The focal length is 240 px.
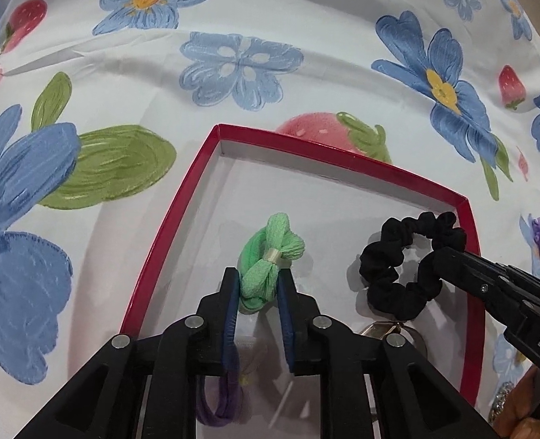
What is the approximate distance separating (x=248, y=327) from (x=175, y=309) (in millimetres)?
40

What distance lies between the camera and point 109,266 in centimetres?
11.8

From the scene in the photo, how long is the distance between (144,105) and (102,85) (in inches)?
2.26

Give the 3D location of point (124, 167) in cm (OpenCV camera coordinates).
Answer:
(-10.1, -3.6, 14.5)

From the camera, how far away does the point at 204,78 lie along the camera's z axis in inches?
7.11

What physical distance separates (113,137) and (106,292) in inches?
4.47

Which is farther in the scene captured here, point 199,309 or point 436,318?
point 436,318

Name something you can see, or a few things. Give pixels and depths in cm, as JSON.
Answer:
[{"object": "red-rimmed box", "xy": [174, 207], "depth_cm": 12.5}]

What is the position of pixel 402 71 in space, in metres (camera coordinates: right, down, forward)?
(0.180, -0.195, 0.249)

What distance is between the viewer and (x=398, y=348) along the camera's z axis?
0.209 ft

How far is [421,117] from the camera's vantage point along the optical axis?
8.70 inches

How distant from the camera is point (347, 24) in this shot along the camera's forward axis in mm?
230

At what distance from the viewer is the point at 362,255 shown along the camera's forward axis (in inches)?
5.31

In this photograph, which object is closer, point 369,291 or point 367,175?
point 369,291

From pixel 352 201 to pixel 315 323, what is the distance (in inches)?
4.31

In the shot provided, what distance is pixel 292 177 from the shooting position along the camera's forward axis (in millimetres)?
168

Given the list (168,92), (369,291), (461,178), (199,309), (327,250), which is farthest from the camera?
(461,178)

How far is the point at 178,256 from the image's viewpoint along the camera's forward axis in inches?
5.17
